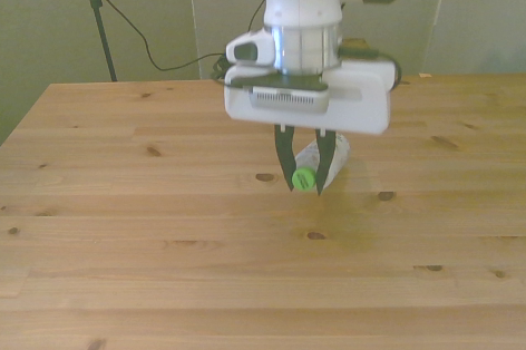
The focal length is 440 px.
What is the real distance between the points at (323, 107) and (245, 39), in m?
0.12
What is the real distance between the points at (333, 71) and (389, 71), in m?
0.06
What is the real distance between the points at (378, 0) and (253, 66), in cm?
17.0
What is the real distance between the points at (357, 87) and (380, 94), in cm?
2.6
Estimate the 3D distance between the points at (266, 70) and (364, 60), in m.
0.11
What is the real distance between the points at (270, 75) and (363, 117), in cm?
11.7
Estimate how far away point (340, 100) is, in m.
0.49
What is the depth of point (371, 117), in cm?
48.3
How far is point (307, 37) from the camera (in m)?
0.46
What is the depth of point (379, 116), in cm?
47.9
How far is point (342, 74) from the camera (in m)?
0.48
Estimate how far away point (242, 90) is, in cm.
53.9
